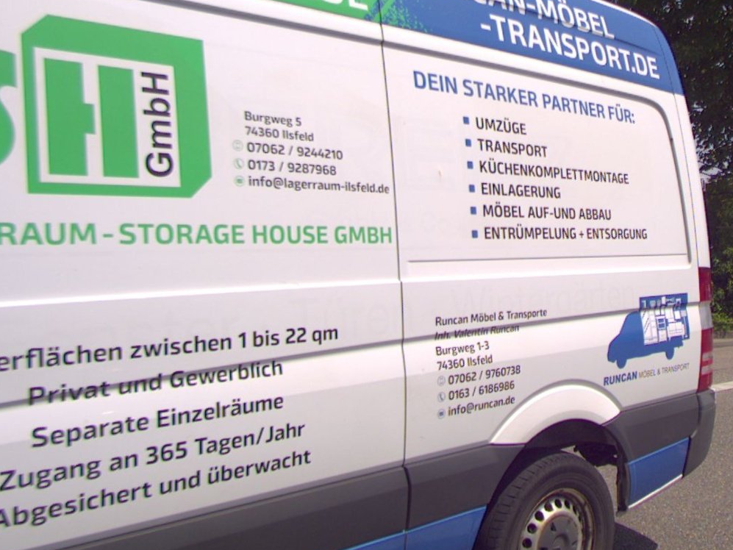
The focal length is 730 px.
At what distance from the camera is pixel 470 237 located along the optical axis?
261 cm

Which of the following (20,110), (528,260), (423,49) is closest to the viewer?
(20,110)

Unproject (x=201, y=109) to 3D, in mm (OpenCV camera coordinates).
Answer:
(-449, -448, 2138)

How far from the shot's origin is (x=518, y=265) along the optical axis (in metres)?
2.72

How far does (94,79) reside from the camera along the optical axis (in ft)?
6.50

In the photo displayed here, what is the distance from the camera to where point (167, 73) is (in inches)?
83.1

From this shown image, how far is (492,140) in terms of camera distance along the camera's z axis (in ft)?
8.83

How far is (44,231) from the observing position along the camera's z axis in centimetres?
193

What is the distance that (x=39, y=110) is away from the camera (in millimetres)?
1933

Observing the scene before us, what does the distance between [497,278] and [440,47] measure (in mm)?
822

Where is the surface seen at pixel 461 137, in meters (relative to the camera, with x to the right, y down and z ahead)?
(0.35, -0.48, 2.61)

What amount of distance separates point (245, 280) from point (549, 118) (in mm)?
1407

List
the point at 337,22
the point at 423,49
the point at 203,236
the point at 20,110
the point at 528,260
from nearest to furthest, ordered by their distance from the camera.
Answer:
the point at 20,110, the point at 203,236, the point at 337,22, the point at 423,49, the point at 528,260

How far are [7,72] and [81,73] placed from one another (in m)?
0.16

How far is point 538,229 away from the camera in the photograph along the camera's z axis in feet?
9.01

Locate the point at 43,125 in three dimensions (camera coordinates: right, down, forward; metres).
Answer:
(-0.77, -0.35, 1.93)

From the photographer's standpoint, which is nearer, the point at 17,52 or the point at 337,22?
the point at 17,52

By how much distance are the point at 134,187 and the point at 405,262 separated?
86 cm

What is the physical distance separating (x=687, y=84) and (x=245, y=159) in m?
2.32

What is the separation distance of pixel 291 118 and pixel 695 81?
2.30 m

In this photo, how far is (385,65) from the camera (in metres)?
2.47

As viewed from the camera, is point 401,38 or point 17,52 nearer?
point 17,52

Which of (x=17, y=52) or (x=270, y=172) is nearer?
(x=17, y=52)
